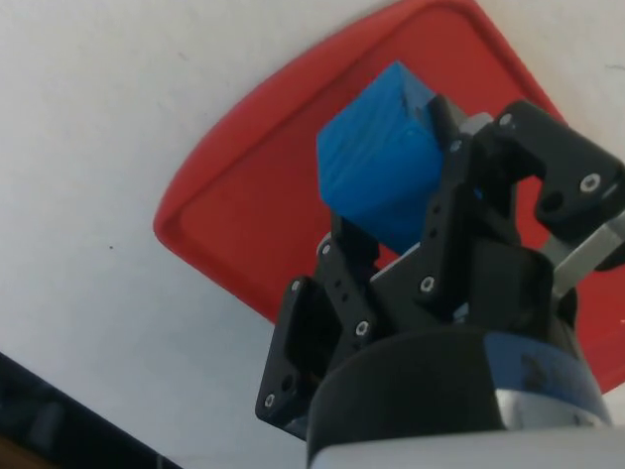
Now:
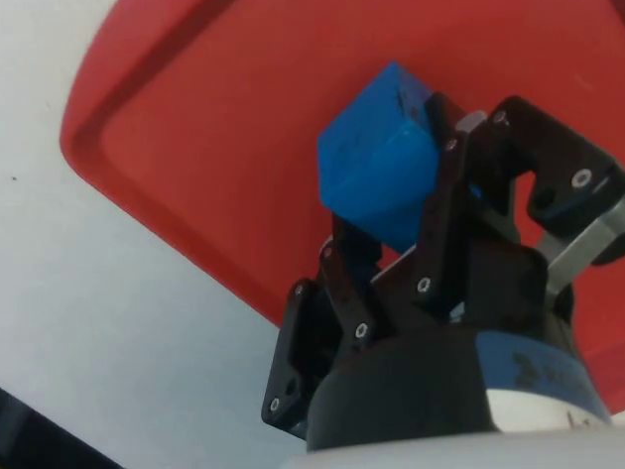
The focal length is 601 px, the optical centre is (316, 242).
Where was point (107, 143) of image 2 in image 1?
[185, 221]
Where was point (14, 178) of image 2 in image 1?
[111, 247]
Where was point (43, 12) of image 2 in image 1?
[143, 138]
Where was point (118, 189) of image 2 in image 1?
[192, 252]
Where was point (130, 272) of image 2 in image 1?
[195, 307]
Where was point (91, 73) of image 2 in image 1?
[182, 184]
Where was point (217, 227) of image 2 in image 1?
[263, 275]
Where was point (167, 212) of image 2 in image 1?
[226, 266]
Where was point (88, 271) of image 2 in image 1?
[163, 307]
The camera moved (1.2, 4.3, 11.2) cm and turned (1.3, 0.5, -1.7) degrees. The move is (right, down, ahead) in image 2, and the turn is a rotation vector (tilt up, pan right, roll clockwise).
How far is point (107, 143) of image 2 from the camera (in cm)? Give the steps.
Same point in image 1: (185, 221)
Lens distortion: small
With the camera's turn undone = (185, 221) rotated by (-1.3, -0.5, 1.7) degrees = (180, 231)
Shift in y = 231 - 143 = 88 px
Pixels from centre = 231 - 242 = -11 px
Depth = (focal length · move down - pixels from centre · move ahead) / shift = (601 · 4.3 - (-11) · 11.2) / 88 = (2584.3 - (-123.2)) / 88 = 2707.5 / 88 = 30.8 cm
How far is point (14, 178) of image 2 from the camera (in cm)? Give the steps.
Same point in image 1: (111, 247)
Lens distortion: small
With the camera's turn undone = (111, 247) rotated by (-1.3, -0.5, 1.7) degrees = (105, 254)
Shift in x = 105 - 14 = 91 px
Pixels from centre = 105 - 316 = -211 px
Depth = (focal length · move right - pixels from centre · move ahead) / shift = (601 · 1.2 - (-211) · 11.2) / 91 = (721.2 - (-2363.2)) / 91 = 3084.4 / 91 = 33.9 cm
